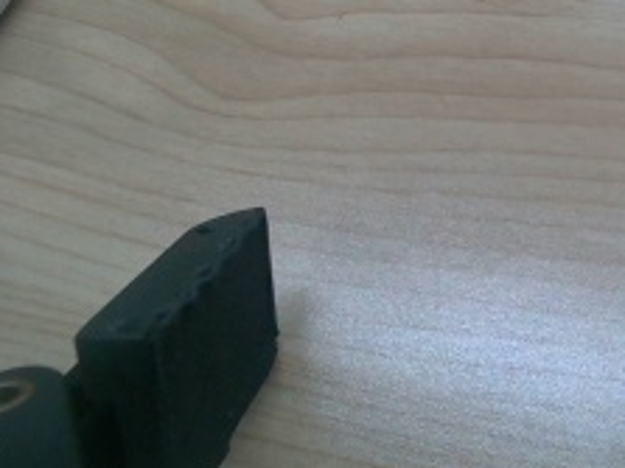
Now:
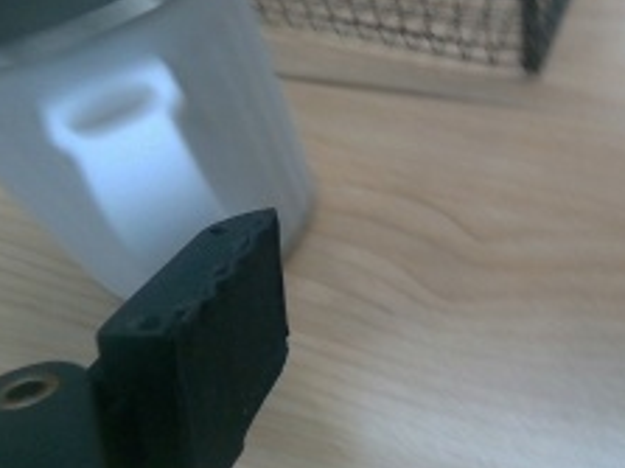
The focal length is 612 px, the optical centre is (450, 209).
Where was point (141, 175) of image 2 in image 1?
out of view
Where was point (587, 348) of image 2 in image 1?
[428, 162]
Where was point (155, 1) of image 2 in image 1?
out of view
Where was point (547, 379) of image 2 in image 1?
[366, 206]
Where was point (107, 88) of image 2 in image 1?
out of view
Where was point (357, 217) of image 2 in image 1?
out of view
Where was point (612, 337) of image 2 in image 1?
[465, 146]
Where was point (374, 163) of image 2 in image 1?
out of view
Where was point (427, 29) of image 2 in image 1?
out of view
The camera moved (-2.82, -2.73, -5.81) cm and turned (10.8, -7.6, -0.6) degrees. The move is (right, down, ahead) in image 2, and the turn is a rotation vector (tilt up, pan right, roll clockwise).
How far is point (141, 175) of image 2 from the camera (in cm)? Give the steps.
Match in image 1: out of view, so can't triangulate
Depth ≈ 11.8 cm
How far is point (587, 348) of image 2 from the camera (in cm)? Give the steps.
Match in image 1: (428, 162)
Lens distortion: small
Without the rotation = (428, 162) rotated by (-10.8, 7.6, 0.6) degrees = (510, 278)
Shift in x = 510 − 587 = -77 px
Pixels from centre = 510 − 450 = 60 px
Depth = (focal length × move right − pixels from centre × move ahead) / shift = (612 × (-2.82) − 60 × (-5.81)) / (-77) = (-1725.84 − (-348.6)) / (-77) = -1377.24 / (-77) = 17.9 cm
